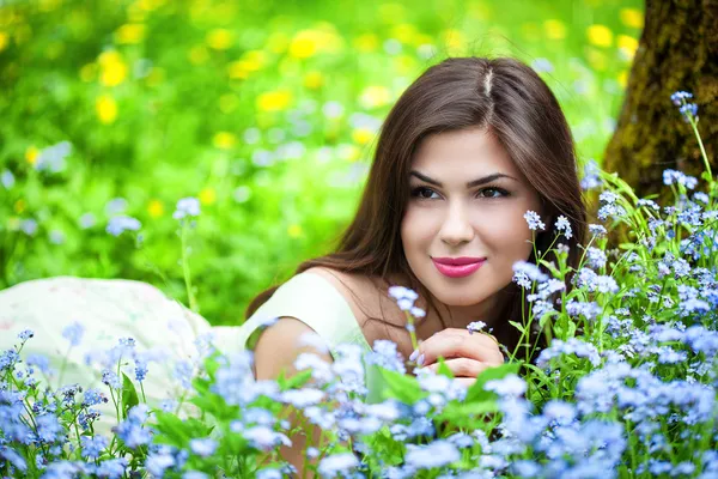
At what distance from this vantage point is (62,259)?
345cm

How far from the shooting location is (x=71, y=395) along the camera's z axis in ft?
5.21

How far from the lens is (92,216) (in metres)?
3.53

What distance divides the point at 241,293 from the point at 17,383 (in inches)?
74.7

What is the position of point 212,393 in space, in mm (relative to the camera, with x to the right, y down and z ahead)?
(-235, 246, 1313)

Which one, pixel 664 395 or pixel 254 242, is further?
pixel 254 242

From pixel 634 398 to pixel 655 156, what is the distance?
5.08 feet

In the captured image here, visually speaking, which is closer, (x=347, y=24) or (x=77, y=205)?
(x=77, y=205)

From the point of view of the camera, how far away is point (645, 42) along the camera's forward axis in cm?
262

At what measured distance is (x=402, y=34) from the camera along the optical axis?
608cm

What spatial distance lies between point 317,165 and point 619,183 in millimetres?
2233

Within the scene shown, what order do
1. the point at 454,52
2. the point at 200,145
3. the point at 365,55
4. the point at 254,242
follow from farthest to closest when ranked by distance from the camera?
the point at 365,55, the point at 200,145, the point at 254,242, the point at 454,52

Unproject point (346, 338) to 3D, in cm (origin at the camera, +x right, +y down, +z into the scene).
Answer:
(-3, 26, 212)

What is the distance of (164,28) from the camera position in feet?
19.5

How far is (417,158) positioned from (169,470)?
1025 millimetres

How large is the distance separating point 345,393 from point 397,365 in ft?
0.37

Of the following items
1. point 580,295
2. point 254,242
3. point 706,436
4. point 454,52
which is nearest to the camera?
point 706,436

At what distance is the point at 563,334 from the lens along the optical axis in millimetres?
1550

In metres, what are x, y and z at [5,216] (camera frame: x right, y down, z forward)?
(-1.50, -0.10, 3.49)

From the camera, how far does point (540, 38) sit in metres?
6.18

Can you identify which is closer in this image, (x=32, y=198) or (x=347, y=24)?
(x=32, y=198)

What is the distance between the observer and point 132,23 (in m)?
5.73

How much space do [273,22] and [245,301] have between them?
343 cm
